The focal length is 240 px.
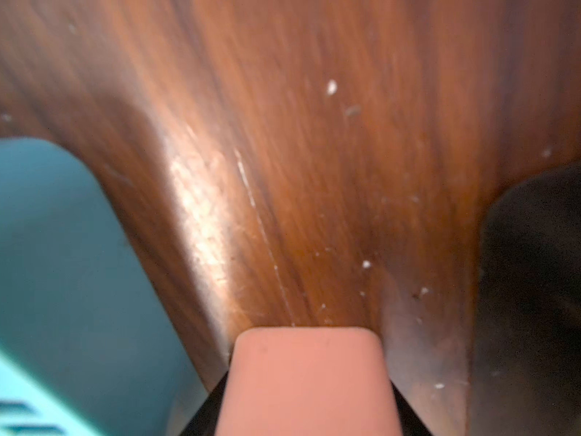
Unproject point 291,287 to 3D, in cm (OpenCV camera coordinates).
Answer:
(0.0, 1.9, 7.0)

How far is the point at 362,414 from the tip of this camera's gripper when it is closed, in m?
0.040

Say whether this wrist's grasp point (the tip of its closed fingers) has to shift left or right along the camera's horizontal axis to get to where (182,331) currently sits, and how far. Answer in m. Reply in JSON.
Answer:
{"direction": "left", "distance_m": 0.040}

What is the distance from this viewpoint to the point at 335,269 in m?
0.066

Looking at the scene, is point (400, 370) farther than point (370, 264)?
Yes

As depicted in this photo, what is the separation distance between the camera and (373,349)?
71 mm

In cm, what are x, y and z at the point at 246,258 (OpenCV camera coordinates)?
(-1.1, 1.0, 6.5)

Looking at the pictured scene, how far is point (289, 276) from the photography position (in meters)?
0.068

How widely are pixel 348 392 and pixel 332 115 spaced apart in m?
0.062

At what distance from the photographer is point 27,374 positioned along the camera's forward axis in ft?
0.142

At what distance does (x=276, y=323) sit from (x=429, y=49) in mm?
74

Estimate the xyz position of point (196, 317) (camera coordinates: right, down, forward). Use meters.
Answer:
(-0.029, 0.029, 0.078)

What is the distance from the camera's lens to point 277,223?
0.060 metres

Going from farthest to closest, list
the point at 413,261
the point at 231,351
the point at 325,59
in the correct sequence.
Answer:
the point at 231,351 > the point at 413,261 > the point at 325,59

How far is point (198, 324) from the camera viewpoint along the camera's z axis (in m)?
0.079

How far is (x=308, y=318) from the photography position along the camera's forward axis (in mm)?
76

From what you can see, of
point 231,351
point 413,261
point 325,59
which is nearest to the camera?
point 325,59

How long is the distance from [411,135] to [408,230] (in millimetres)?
22

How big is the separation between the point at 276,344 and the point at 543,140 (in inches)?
3.09

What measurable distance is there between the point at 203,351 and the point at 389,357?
0.216ft

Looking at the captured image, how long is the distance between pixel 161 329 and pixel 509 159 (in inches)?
3.79

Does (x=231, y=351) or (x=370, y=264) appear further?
(x=231, y=351)

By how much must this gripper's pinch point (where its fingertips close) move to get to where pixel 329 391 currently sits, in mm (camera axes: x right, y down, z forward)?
(5, -10, -34)

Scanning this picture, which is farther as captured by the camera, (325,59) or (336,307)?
(336,307)

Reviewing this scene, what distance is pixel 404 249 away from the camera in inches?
2.42

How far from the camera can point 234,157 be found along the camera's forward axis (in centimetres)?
5.3
